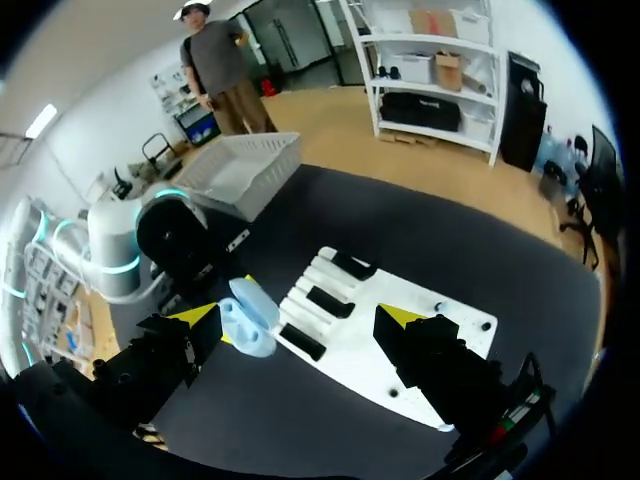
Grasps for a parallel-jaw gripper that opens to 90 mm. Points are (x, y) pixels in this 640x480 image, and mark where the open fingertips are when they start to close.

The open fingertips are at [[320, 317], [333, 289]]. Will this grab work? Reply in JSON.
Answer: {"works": true}

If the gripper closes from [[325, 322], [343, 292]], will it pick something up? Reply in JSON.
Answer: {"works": true}

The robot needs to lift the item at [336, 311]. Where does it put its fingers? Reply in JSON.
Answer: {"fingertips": [[323, 319], [340, 293]]}

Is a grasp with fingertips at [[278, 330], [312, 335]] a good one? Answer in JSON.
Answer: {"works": false, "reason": "finger_hits_object"}

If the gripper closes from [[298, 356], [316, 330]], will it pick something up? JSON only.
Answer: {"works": true}

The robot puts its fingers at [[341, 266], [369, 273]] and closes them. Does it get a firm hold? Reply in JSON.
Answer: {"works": false, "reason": "too_narrow"}

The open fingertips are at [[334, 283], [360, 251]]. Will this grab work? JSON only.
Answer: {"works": true}

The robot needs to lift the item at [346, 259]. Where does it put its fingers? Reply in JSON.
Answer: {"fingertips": [[347, 282], [362, 258]]}

